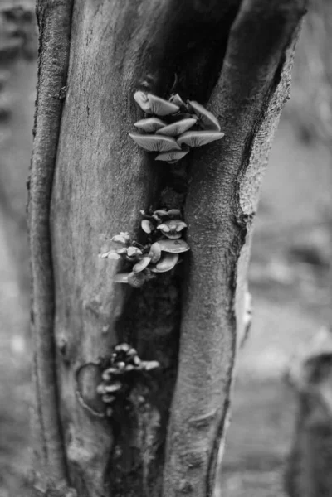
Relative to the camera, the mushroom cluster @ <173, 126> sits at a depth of 57.5 cm.
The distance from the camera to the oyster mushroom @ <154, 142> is 59.6 cm.
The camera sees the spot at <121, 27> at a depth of 59.5 cm.
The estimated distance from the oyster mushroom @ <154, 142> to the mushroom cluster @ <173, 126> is 3.0 cm.
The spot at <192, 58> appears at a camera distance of 61.6 cm.
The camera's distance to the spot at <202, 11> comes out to 56.6 cm.
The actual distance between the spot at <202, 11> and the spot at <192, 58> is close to 5.9 cm.
